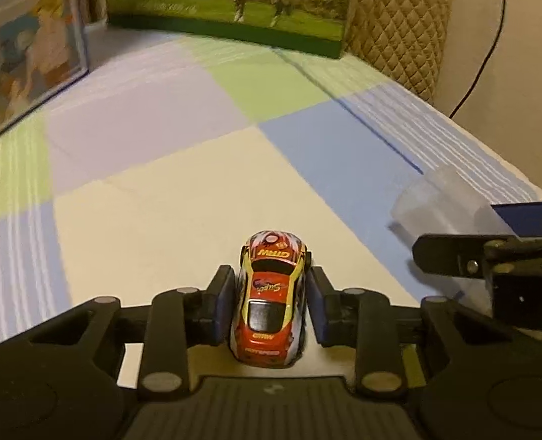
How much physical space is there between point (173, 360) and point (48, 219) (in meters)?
0.17

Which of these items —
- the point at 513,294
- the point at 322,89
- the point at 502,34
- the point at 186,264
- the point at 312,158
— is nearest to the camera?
the point at 513,294

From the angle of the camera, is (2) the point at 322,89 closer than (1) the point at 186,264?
No

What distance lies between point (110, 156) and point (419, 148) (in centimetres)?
21.6

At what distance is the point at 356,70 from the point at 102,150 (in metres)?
0.24

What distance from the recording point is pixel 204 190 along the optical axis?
216mm

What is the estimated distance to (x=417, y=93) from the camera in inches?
29.01

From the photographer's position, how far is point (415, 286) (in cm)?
18.2

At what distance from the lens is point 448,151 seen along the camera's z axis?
0.849 feet

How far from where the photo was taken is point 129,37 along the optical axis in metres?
0.35

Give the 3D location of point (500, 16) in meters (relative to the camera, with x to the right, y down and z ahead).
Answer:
(0.462, -0.394, 0.567)

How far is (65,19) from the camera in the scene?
243 mm

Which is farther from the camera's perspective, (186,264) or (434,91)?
(434,91)

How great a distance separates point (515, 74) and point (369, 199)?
0.64 metres

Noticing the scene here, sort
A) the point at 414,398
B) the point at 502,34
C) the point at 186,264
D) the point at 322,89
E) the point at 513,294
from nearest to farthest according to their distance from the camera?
1. the point at 414,398
2. the point at 513,294
3. the point at 186,264
4. the point at 322,89
5. the point at 502,34

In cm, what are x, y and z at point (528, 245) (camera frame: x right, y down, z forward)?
(8.8, 1.1, 10.8)

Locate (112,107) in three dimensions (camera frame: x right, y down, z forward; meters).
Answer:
(-0.124, -0.085, 0.265)

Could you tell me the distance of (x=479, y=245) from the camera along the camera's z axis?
0.444 feet

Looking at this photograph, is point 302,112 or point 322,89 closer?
point 302,112

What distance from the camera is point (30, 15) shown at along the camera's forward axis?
0.21 m

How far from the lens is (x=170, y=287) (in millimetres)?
174

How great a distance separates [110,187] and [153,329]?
0.505ft
